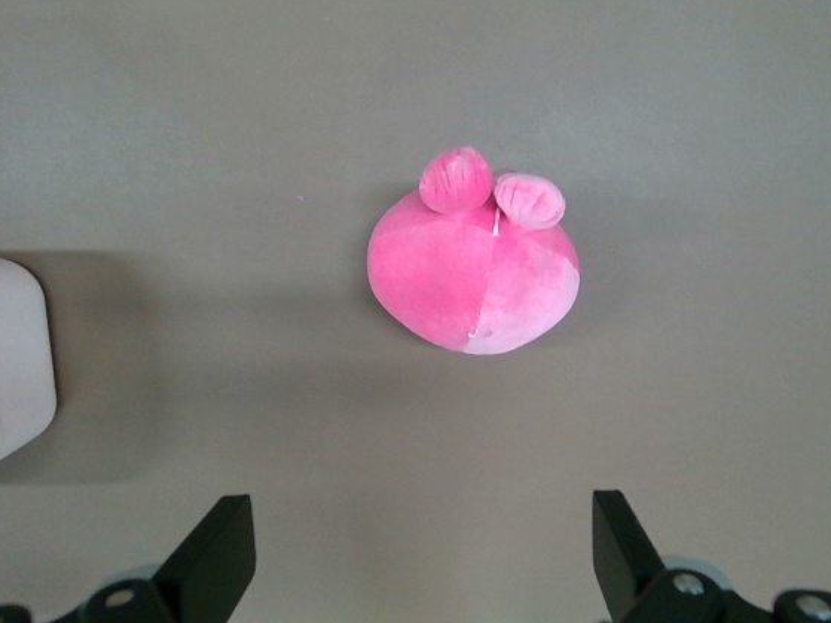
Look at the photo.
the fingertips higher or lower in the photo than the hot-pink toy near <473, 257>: lower
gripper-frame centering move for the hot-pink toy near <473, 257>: right: 2.3 cm, up: 5.4 cm
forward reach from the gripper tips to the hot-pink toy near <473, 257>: 29.3 cm
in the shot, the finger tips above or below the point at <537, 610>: above
